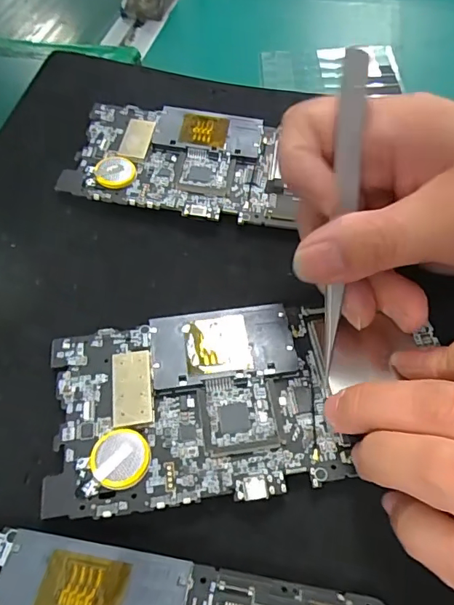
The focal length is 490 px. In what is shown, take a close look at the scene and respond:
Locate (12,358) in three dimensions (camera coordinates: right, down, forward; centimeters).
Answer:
(-8.6, 2.3, 20.0)

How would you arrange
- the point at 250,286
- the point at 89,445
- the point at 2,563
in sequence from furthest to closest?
the point at 250,286, the point at 89,445, the point at 2,563

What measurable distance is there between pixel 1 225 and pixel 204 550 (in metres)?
0.169

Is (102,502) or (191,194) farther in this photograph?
(191,194)

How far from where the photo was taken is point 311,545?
165mm

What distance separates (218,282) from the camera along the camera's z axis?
8.94 inches

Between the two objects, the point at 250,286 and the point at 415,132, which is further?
the point at 250,286

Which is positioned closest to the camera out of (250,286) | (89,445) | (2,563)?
(2,563)

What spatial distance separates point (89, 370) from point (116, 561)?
0.070 metres

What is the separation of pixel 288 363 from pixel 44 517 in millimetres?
101

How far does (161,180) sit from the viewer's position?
24.7cm

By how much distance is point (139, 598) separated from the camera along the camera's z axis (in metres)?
0.148

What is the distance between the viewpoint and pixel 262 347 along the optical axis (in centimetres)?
19.6

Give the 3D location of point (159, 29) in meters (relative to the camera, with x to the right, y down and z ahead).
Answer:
(-0.052, -0.214, 0.377)

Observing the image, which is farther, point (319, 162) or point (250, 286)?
point (250, 286)

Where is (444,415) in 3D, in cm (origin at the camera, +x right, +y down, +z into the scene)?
(6.2, 3.2, 13.8)

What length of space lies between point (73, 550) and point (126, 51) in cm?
29.7

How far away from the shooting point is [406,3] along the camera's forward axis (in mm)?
384

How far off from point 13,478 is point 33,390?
0.109 ft

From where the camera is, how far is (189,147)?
0.258 metres

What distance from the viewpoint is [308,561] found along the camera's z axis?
162 millimetres

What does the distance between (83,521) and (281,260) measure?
0.136 metres

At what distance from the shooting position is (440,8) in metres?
0.381
